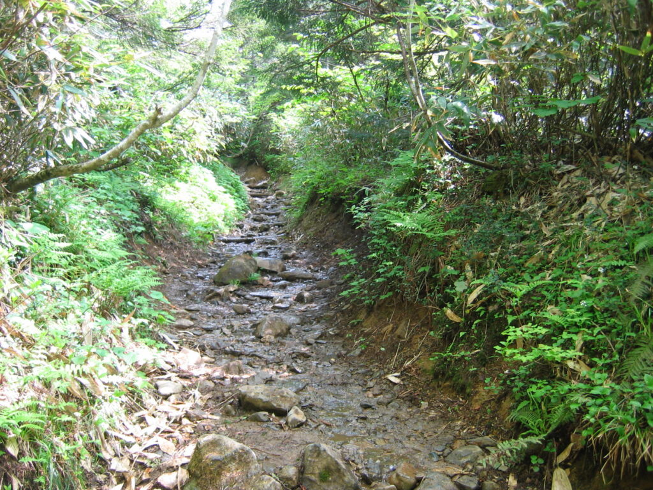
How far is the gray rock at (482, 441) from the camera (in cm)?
305.5
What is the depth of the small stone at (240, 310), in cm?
663.7
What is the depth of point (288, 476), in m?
2.894
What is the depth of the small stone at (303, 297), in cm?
694.9
